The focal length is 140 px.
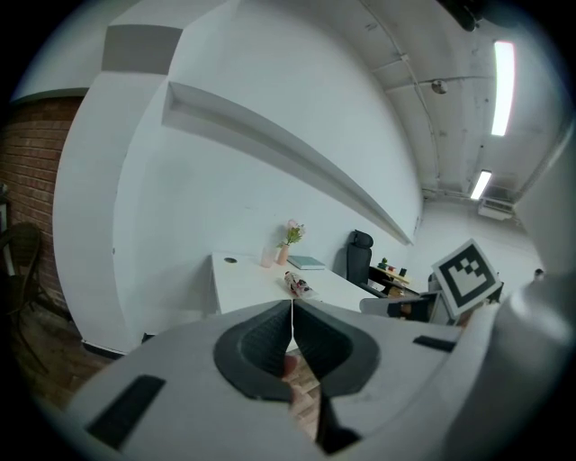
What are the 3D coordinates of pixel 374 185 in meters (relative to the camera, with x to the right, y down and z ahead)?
(0.890, -0.461, 1.237)

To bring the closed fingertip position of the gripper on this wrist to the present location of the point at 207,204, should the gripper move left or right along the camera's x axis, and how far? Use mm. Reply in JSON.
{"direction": "left", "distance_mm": 438}

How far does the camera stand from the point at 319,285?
68.6cm

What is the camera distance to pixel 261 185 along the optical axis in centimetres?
78.6

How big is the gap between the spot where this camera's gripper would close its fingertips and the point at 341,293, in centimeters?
66.5

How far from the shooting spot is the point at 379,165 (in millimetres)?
1236

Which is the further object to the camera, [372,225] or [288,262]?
[372,225]

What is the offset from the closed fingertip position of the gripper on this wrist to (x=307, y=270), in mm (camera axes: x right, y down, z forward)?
(113, 214, 761)

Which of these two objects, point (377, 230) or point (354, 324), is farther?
point (377, 230)

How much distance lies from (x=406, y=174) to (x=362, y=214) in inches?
61.88

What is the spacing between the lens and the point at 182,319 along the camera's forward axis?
0.656 meters

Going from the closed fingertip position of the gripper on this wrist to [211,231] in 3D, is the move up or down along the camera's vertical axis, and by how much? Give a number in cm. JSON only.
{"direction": "up", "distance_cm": 4.5}

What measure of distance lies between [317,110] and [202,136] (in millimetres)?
702

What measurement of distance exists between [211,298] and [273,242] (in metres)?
0.552

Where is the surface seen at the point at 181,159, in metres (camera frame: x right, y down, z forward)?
(-0.536, -0.351, 0.526)

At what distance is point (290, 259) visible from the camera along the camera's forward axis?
93.6 centimetres

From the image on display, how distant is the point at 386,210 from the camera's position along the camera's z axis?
1.525m

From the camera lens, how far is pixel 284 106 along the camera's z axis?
583mm

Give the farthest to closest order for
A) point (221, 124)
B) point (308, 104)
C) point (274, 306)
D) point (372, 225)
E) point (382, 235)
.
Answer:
1. point (382, 235)
2. point (372, 225)
3. point (308, 104)
4. point (221, 124)
5. point (274, 306)

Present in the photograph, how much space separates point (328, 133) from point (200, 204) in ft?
2.975

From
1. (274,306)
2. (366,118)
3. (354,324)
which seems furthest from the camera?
(366,118)

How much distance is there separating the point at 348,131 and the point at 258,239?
1077mm

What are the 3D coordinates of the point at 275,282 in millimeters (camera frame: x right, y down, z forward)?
(-60, 238, 595)

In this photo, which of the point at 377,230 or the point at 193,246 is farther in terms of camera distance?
the point at 377,230

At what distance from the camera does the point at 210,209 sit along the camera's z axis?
66.0cm

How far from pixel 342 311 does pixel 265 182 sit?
0.814m

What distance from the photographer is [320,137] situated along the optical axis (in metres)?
0.751
